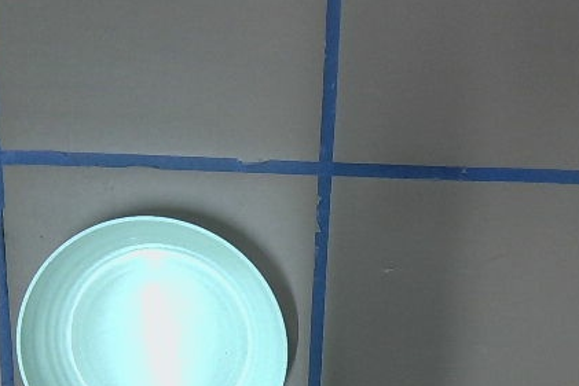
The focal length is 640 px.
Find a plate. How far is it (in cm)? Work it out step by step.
Location: (151, 327)
Endpoints: (20, 318), (284, 369)
Apparent size = √((284 − 20)² + (369 − 318)²) = 269 px
Physical size ≈ 19.5 cm
Distance from the camera = focal length × physical size ÷ apparent size = 640 × 19.5 ÷ 269 = 46.4 cm
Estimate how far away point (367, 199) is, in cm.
46.9
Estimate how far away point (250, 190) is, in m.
0.467
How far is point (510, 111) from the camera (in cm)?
45.4
